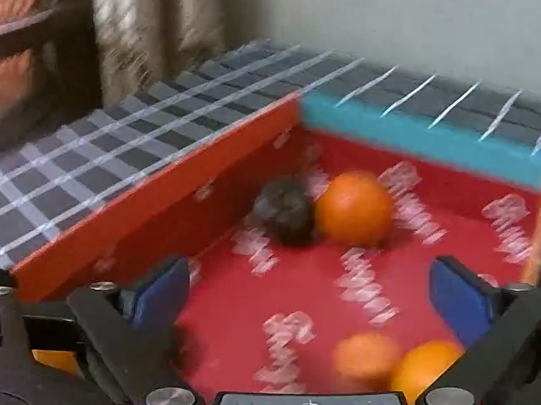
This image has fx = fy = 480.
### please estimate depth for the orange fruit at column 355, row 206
24.7cm.

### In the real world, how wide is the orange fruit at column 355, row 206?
4.2cm.

